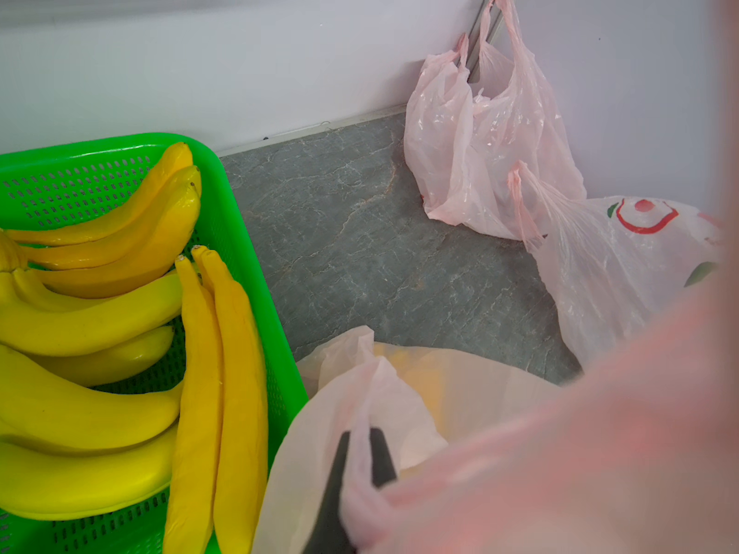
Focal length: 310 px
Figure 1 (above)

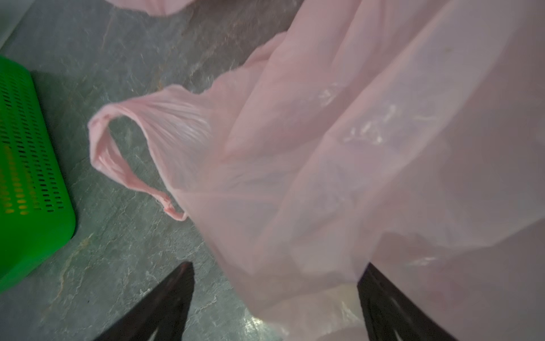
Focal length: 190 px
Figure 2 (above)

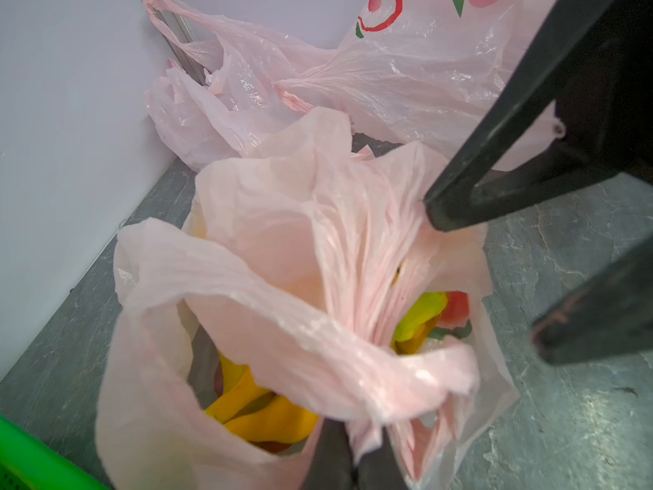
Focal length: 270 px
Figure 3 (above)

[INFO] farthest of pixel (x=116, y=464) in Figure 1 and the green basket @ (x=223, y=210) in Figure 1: the green basket @ (x=223, y=210) in Figure 1
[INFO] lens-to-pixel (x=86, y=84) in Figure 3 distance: 43 centimeters
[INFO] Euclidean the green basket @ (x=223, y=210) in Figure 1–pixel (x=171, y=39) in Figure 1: 22 centimeters
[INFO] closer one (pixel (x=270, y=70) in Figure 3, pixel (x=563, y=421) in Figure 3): pixel (x=563, y=421) in Figure 3
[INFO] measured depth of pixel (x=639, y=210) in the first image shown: 38 centimeters
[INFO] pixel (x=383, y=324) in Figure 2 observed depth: 8 centimeters
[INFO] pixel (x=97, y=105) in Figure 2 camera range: 28 centimeters
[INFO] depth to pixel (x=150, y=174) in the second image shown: 25 centimeters
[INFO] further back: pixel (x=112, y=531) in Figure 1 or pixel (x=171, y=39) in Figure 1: pixel (x=171, y=39) in Figure 1
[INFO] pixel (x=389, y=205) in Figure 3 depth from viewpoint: 10 centimeters
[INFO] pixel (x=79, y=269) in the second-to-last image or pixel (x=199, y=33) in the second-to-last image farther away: pixel (x=79, y=269) in the second-to-last image
